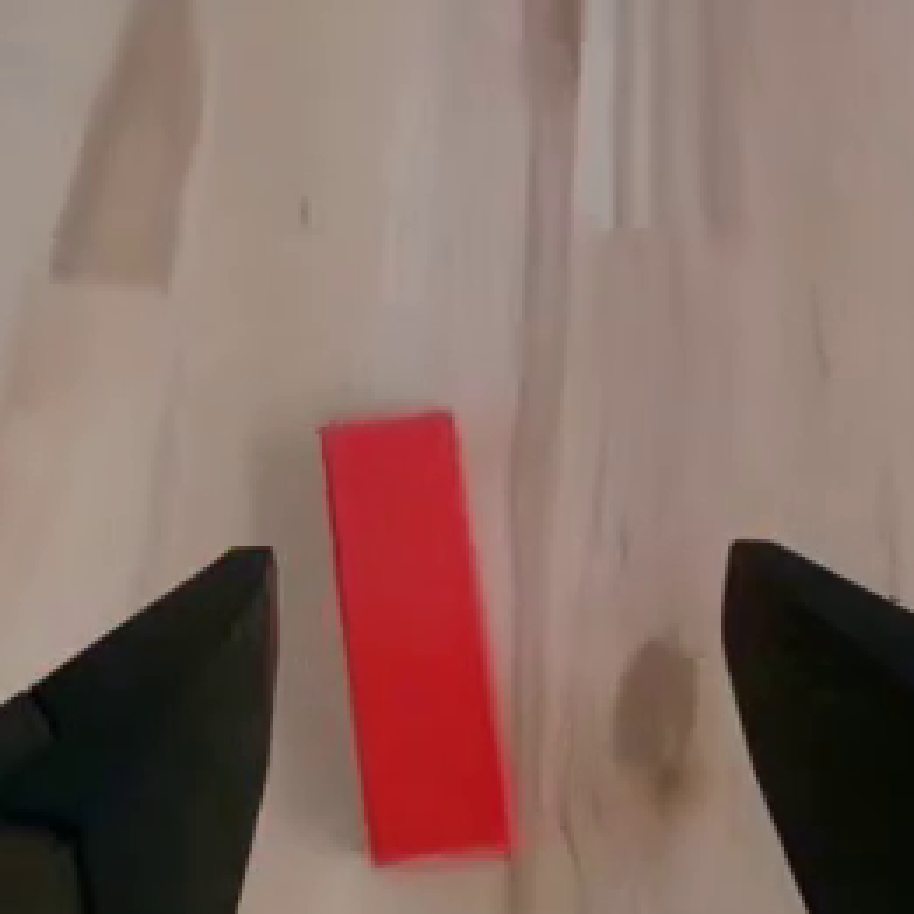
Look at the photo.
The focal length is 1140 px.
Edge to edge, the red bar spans 3 cm.
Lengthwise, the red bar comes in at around 9 cm.
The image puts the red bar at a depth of 23 cm.
